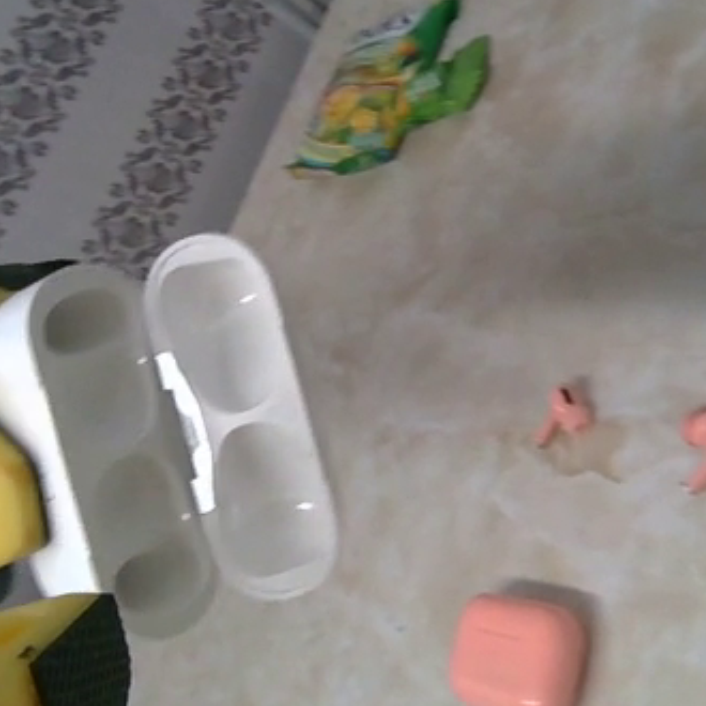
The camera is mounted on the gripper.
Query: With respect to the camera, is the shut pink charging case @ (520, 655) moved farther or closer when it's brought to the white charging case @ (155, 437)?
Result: closer
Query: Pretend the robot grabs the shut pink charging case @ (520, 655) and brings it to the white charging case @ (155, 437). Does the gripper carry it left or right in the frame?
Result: left
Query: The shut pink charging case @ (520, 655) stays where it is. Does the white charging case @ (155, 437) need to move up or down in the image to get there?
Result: down
